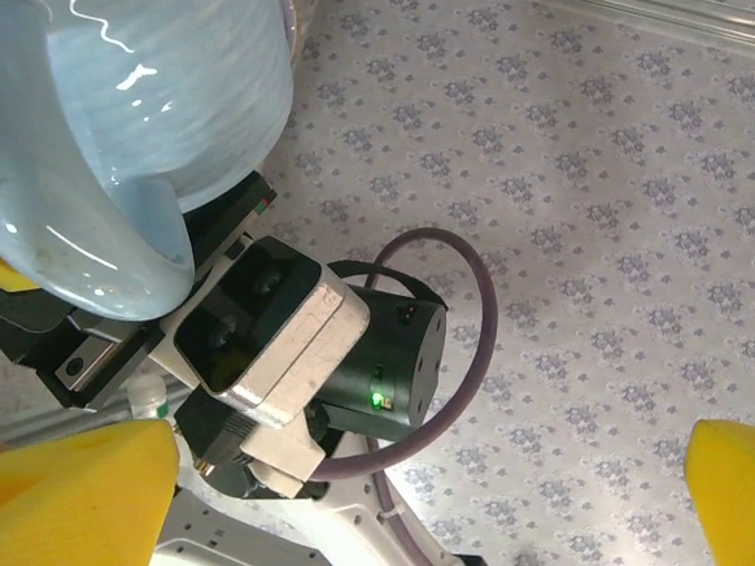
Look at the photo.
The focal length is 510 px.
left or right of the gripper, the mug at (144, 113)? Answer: It's left for the mug at (144, 113).
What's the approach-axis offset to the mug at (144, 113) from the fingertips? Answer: Around 0.044 m to go.
